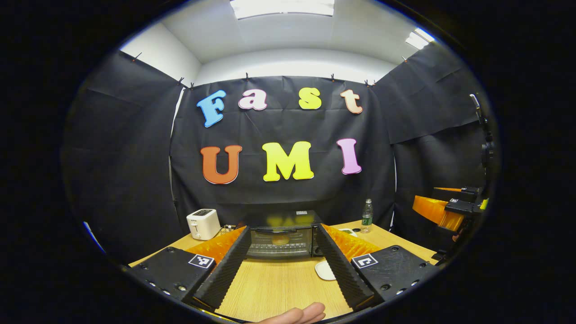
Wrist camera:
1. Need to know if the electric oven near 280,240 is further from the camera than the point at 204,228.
no
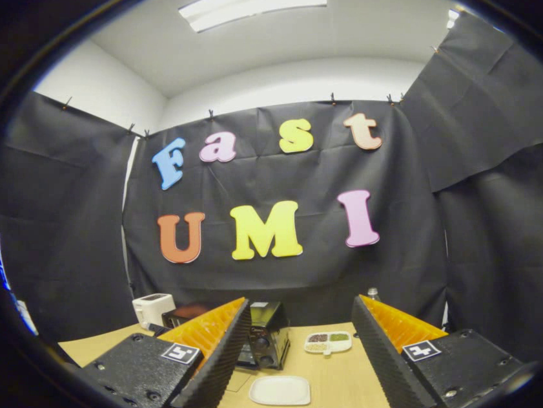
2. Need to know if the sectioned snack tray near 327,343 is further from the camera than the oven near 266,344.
yes
